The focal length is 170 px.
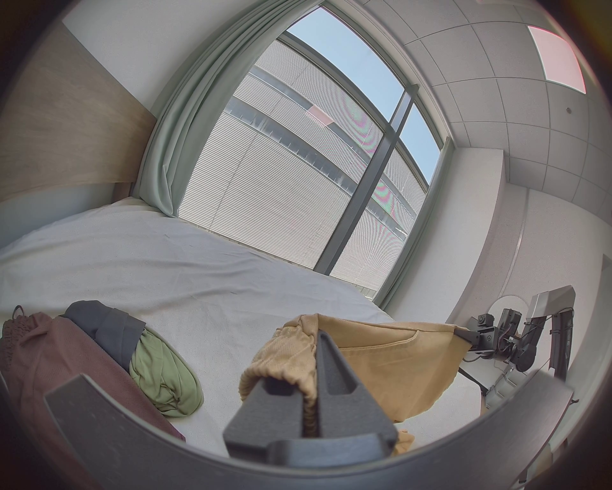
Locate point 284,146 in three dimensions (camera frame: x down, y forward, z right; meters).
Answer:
(-0.736, 1.119, -0.155)

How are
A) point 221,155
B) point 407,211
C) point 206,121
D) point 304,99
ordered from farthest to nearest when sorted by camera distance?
1. point 407,211
2. point 304,99
3. point 221,155
4. point 206,121

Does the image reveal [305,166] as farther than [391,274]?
No

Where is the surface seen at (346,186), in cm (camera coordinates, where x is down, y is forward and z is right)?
(-56.2, 150.5, 39.5)

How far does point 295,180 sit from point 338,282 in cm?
96.7

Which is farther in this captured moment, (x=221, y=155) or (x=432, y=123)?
(x=432, y=123)

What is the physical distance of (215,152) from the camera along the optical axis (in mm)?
903

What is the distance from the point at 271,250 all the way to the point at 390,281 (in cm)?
149.8

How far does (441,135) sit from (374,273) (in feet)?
7.858

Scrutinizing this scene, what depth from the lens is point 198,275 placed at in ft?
1.615

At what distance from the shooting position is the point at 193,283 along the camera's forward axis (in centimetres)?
44.2

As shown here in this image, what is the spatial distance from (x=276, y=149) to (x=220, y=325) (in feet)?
3.813

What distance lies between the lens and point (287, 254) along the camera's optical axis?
1431 mm

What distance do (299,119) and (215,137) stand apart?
64.1 centimetres

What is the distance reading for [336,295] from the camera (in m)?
1.091

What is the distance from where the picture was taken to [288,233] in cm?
136.8

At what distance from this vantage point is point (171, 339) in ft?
0.801

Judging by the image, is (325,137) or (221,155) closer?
(221,155)

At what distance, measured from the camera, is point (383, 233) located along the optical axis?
1.784 m

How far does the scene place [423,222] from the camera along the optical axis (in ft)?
5.926

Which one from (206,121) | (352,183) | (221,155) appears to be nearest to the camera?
(206,121)

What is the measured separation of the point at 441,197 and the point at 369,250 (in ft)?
4.463

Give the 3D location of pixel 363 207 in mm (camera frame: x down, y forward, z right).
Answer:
(-353, 1480, 542)
